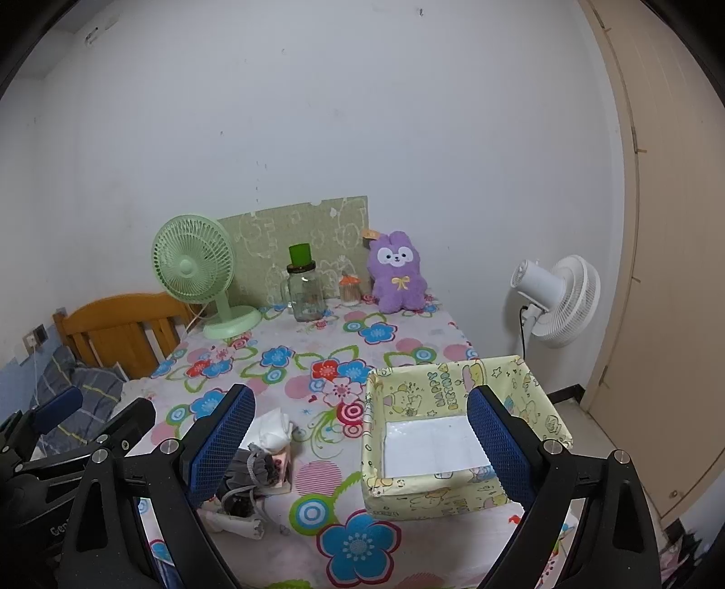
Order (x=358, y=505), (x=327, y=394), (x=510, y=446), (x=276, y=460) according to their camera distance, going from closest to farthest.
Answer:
(x=510, y=446)
(x=358, y=505)
(x=276, y=460)
(x=327, y=394)

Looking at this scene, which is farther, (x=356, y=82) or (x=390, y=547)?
(x=356, y=82)

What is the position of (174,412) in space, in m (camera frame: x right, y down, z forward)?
(-0.338, 0.185, 0.402)

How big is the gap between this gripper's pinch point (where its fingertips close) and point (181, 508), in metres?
0.10

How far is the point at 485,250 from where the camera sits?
78.7 centimetres

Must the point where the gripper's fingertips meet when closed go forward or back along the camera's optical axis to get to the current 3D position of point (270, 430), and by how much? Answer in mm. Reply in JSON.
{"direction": "forward", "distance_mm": 159}

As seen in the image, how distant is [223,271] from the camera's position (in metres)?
0.57

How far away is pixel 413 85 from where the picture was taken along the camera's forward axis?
0.58 meters

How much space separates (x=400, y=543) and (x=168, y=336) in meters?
0.94

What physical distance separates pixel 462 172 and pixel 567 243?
489mm

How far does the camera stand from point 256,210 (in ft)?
2.32

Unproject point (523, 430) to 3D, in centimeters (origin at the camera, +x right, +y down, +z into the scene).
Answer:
(5.5, 4.0, 7.6)

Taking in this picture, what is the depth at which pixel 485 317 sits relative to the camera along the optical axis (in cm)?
88.0

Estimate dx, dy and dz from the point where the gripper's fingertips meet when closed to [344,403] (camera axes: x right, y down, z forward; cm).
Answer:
(-2.6, 10.7, 28.6)

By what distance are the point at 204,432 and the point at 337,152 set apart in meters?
0.74

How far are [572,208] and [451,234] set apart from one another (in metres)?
0.51

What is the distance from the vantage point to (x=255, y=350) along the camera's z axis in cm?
59.1

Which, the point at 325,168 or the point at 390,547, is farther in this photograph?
the point at 325,168

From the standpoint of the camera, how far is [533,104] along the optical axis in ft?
1.91

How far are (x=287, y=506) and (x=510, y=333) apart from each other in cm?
92.4

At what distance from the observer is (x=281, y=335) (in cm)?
63.9

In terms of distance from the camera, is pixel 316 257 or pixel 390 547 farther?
pixel 316 257

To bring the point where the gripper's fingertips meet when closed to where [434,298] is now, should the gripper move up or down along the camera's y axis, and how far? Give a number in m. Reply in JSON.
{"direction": "up", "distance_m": 0.069}

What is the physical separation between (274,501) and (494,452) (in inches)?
11.40

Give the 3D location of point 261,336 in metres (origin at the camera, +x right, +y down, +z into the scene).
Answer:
(-0.238, 0.062, 0.646)

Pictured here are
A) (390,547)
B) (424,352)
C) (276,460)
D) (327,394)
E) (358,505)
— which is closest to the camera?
(390,547)

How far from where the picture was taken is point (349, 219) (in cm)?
73.7
